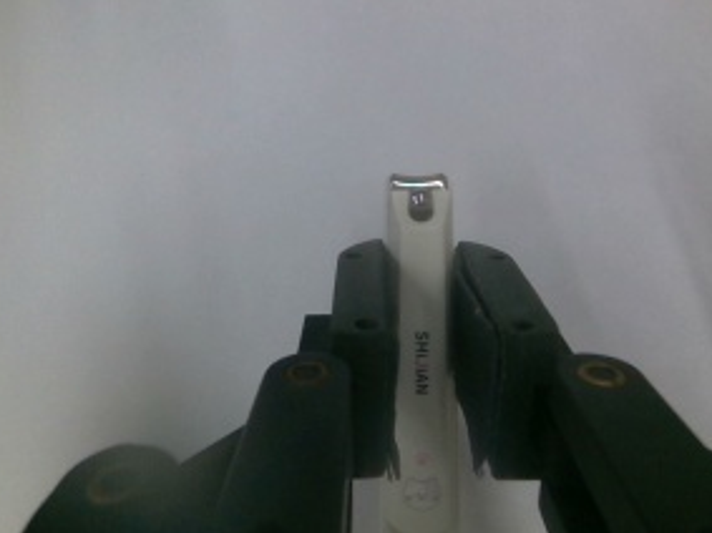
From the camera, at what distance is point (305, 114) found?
0.164m

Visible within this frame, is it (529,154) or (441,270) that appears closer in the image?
(441,270)

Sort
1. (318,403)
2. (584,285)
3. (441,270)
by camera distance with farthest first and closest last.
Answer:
1. (584,285)
2. (441,270)
3. (318,403)

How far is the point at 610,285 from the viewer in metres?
0.139

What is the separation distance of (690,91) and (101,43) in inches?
7.21

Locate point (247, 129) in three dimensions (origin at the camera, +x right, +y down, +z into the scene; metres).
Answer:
(-0.033, -0.042, 0.165)

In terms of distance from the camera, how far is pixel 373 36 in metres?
0.168

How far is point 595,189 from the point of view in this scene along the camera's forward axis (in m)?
0.146

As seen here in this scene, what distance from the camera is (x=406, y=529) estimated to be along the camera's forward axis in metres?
0.091

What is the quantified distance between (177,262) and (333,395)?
0.344 ft

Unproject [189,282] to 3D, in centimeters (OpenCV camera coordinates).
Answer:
(-4.6, 0.4, 15.5)

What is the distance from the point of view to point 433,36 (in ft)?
0.543

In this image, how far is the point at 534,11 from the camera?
0.535 ft

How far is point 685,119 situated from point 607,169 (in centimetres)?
2.7

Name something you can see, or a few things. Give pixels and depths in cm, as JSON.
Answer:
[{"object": "silver nail clipper", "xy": [418, 318], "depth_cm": 9.0}]

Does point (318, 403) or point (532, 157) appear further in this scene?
point (532, 157)

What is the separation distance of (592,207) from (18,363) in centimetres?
16.4

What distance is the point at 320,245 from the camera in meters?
0.153
